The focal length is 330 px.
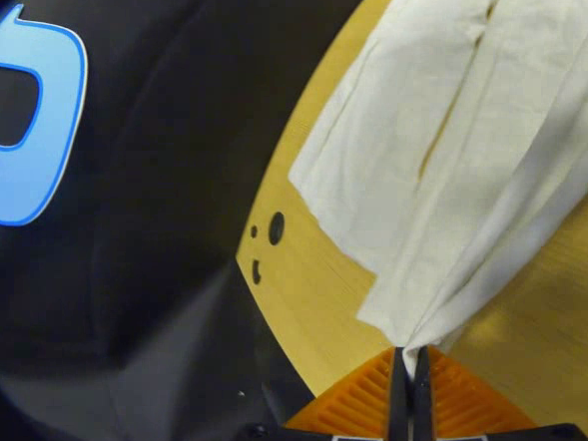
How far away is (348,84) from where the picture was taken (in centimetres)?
40.8

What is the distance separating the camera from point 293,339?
1.362ft

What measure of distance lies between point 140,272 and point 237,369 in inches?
11.25

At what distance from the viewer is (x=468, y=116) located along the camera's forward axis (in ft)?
0.764

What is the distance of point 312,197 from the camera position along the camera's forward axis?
42.0cm

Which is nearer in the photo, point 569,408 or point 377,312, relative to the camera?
point 569,408

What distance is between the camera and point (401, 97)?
311 millimetres

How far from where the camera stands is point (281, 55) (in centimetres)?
48.0

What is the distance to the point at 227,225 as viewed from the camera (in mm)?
619

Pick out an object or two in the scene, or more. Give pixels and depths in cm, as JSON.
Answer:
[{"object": "white trousers", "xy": [493, 107], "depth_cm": 21.2}]

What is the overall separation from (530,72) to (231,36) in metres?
0.411

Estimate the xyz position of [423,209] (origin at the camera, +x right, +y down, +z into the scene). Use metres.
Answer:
(0.112, -0.011, 0.260)

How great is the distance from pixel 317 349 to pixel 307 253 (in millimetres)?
140

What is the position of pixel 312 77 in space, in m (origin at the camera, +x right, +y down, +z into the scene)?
(0.016, -0.295, 0.538)

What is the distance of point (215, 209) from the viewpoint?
1.897ft

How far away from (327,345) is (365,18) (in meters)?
0.570

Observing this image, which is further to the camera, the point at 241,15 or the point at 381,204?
the point at 241,15

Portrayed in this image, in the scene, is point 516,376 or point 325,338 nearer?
point 516,376
